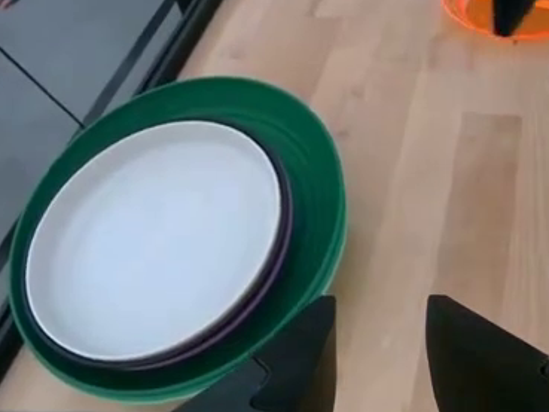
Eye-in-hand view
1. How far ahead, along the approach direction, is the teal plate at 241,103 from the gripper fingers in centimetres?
31.1 centimetres
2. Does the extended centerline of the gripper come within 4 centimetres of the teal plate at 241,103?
Nope
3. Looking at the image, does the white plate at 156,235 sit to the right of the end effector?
Nope
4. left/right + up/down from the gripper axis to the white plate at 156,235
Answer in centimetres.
Left: 14.1 centimetres; down: 5.9 centimetres
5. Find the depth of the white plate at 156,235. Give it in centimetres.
34.7 centimetres
